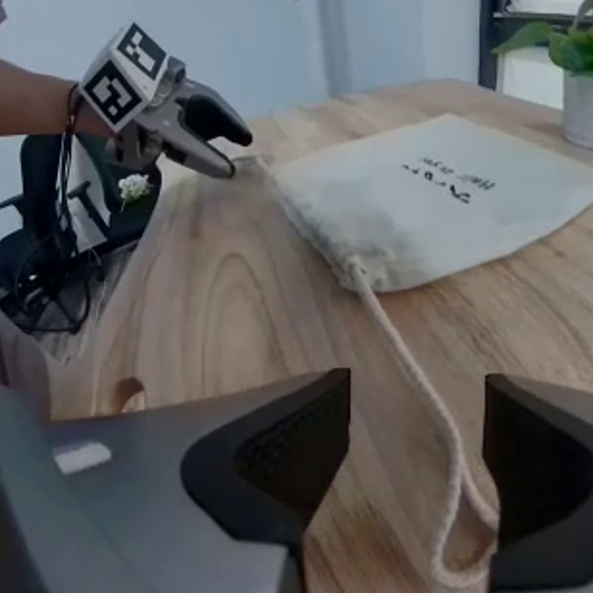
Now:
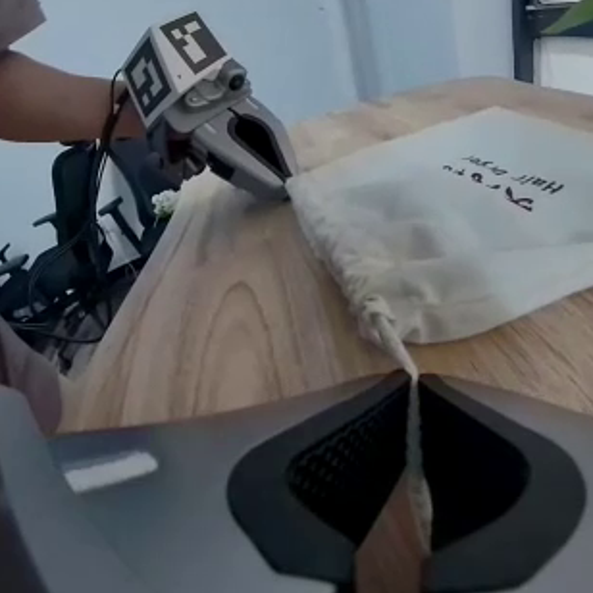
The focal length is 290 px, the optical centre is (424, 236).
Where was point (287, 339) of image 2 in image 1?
[276, 292]
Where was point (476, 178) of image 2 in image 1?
[428, 176]
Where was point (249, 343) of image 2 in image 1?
[245, 297]
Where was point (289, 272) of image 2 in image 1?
[274, 245]
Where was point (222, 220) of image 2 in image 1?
[209, 198]
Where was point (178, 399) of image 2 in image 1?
[188, 344]
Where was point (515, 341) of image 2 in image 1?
[437, 291]
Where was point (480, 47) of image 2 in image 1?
[447, 49]
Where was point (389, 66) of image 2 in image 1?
[360, 60]
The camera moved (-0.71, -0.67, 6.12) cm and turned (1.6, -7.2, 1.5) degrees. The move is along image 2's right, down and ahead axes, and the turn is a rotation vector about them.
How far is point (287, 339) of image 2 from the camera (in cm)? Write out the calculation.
In image 1: (276, 292)
Lens distortion: too large to triangulate
Depth by eye ≈ 14.0 cm
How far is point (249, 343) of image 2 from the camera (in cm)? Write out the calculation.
In image 1: (245, 297)
Lens distortion: too large to triangulate
Depth by eye ≈ 14.0 cm
